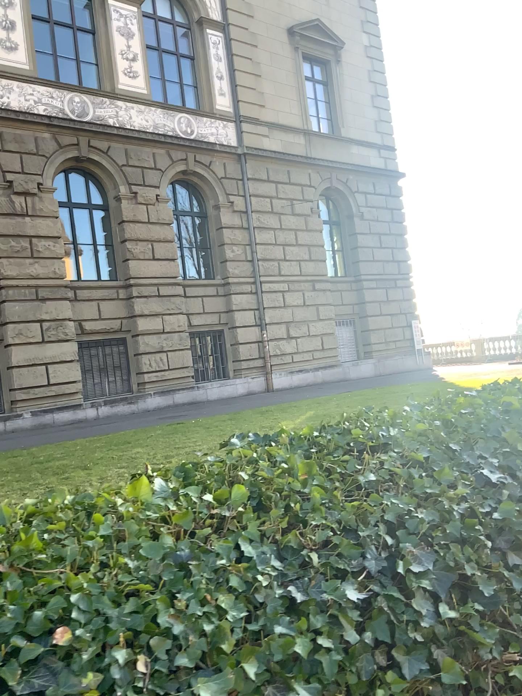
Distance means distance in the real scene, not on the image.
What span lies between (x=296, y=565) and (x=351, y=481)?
15.4 inches

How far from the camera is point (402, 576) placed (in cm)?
132

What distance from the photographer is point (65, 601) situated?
1049mm

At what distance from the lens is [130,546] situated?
3.97ft

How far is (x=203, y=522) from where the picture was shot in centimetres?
137

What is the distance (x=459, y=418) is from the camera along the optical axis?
215cm

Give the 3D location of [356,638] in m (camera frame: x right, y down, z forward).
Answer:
(0.19, 0.58, 1.13)

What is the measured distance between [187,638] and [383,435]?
1085 millimetres

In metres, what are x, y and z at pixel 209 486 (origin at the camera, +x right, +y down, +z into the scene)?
(-0.13, 0.38, 1.51)

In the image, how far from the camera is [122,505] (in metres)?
1.39

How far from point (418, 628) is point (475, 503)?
50cm

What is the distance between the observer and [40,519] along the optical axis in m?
1.30

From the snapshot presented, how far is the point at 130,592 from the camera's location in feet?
3.56

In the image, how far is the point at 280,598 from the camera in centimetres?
118

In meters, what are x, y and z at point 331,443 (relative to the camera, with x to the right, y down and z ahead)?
(0.23, 0.33, 1.83)

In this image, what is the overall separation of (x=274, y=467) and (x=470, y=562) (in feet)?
1.82

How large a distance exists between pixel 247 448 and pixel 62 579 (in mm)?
816
